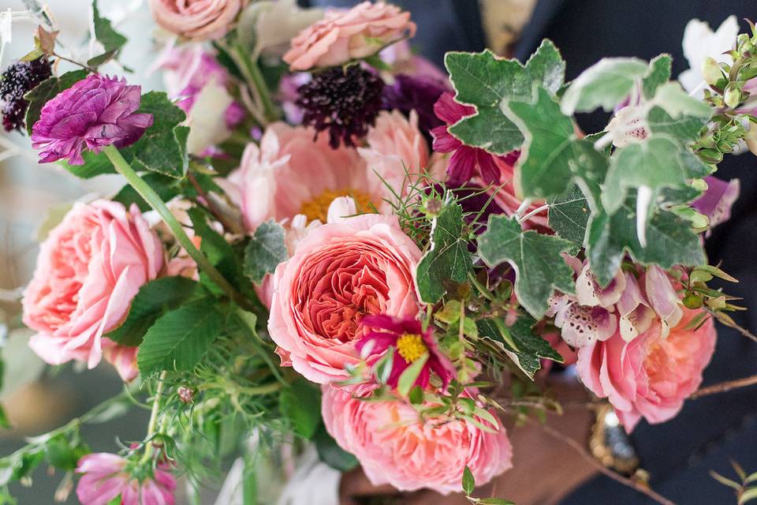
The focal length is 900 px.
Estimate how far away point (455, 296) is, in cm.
37.4
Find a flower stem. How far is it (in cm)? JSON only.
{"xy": [173, 226], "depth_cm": 41.6}
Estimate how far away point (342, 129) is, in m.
0.48
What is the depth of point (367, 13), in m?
0.48
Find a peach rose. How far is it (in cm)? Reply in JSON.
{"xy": [414, 444], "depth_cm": 44.7}
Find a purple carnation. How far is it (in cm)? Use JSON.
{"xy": [90, 119], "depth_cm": 38.1}
